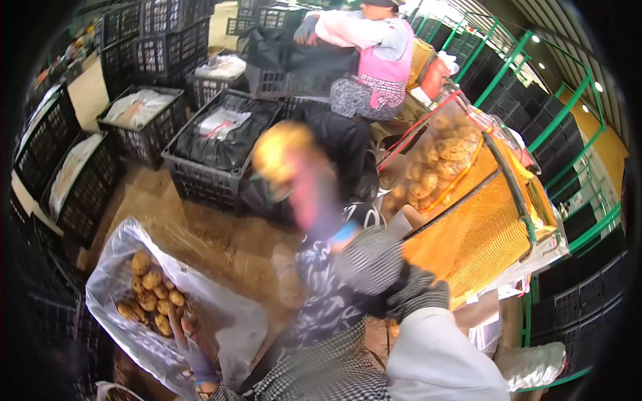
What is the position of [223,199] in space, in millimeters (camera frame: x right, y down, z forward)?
(-393, -5, 764)

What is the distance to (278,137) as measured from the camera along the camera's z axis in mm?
262

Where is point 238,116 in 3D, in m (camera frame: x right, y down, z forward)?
(-0.360, -0.363, 0.791)

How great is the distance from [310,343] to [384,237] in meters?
0.281

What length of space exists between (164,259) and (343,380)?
20.75 inches

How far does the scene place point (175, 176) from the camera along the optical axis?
2.272ft

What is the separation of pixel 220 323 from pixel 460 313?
1064 millimetres

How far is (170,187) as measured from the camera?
81.1 centimetres

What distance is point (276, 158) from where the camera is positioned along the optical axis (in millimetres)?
268

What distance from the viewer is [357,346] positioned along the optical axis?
381mm

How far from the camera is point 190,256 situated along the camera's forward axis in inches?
27.61

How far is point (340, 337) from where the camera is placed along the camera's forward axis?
37.2cm

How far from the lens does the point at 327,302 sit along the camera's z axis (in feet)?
1.230

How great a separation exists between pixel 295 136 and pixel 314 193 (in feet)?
0.269

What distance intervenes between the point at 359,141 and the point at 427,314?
810 mm

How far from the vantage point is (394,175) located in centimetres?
75.6

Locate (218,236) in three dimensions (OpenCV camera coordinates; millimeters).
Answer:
(-417, 145, 762)

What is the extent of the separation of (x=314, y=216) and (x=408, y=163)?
54.2cm
